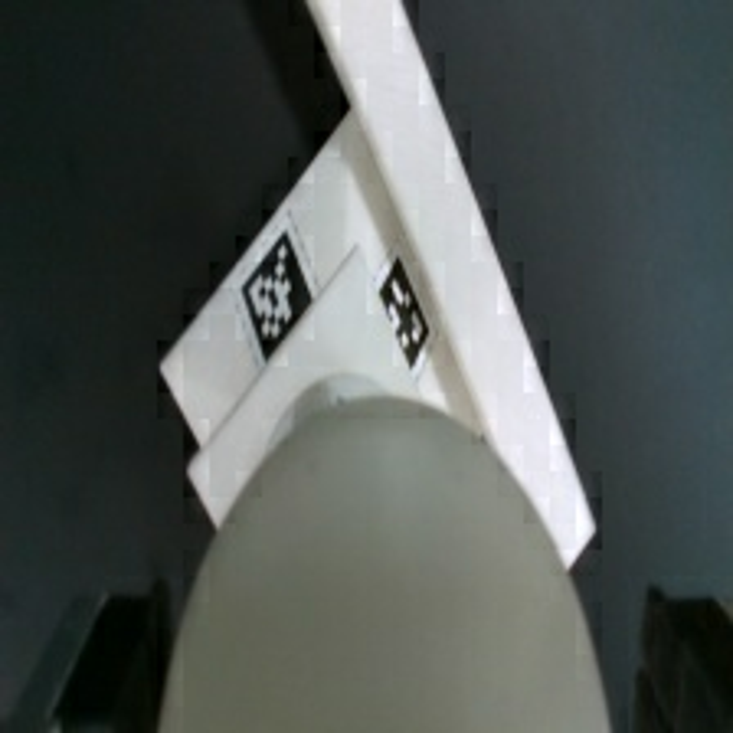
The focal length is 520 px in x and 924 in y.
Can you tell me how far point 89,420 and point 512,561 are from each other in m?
0.171

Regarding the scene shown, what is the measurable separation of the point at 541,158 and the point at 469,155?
2.8 cm

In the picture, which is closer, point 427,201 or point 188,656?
point 188,656

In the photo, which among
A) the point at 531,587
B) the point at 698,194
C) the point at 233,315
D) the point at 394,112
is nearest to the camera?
the point at 531,587

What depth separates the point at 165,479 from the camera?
196 mm

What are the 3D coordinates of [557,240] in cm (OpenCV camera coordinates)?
(7.3, -2.7, 20.3)

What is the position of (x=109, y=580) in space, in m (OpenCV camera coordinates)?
(-0.100, 0.047, 0.199)

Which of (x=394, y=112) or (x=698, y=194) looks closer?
(x=394, y=112)

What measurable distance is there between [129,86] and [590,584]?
0.213 metres

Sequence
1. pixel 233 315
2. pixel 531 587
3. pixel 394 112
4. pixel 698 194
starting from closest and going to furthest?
1. pixel 531 587
2. pixel 394 112
3. pixel 233 315
4. pixel 698 194

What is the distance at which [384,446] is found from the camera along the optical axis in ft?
0.248

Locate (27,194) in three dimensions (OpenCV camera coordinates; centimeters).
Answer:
(-11.8, -3.2, 17.8)

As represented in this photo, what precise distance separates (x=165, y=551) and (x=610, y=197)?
0.622ft

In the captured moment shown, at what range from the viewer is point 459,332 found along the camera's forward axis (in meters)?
0.171

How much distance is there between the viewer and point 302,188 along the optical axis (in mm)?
181

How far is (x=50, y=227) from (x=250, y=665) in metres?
0.154

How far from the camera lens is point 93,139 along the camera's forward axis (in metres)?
0.178

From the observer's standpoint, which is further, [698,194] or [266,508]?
[698,194]

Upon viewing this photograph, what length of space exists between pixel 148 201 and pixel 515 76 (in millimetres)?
136

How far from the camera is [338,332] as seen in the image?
13.5 cm

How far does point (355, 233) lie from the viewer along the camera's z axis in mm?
179

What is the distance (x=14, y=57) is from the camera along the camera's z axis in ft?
0.565

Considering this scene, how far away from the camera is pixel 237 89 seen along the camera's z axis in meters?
0.182
